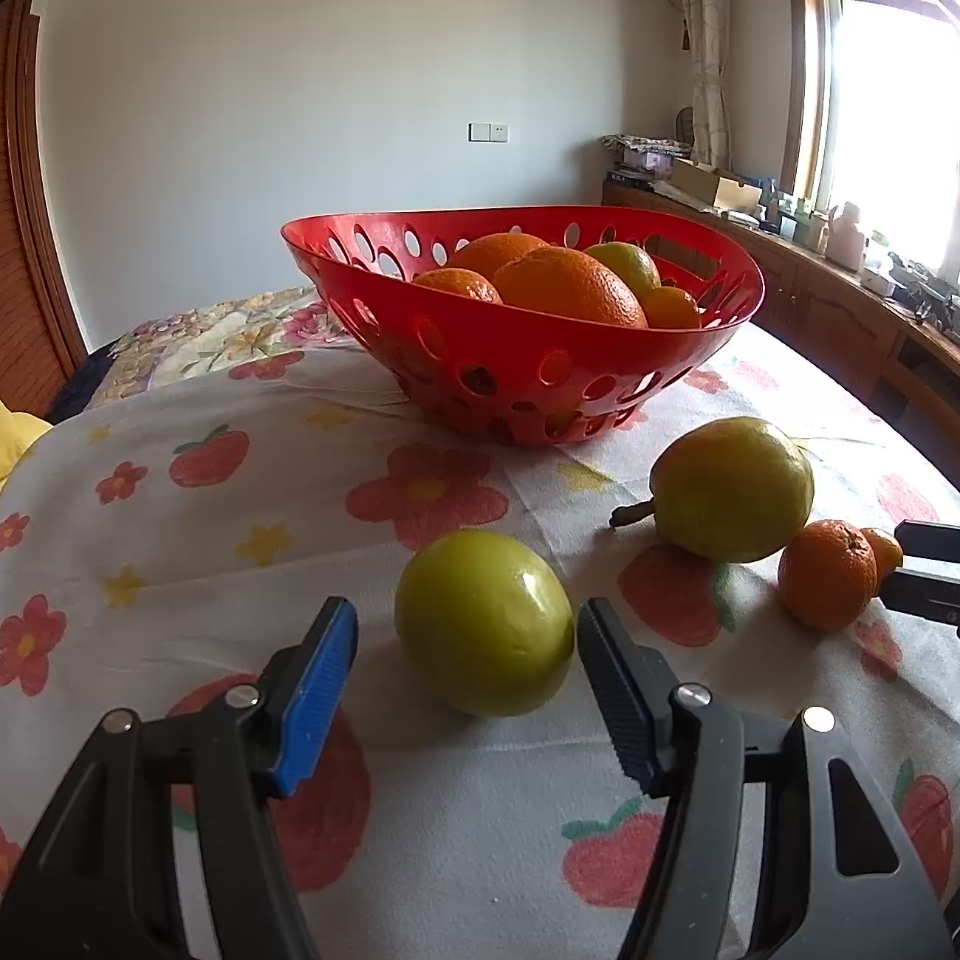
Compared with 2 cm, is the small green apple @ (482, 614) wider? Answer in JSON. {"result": true}
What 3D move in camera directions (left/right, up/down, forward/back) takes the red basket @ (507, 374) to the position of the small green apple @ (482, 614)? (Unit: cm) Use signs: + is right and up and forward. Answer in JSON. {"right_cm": -1.0, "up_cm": -6.9, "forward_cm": -4.8}
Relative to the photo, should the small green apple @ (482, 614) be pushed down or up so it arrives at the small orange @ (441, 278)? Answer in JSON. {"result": "up"}
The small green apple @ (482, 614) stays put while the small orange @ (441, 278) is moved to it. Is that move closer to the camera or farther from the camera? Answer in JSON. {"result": "closer"}
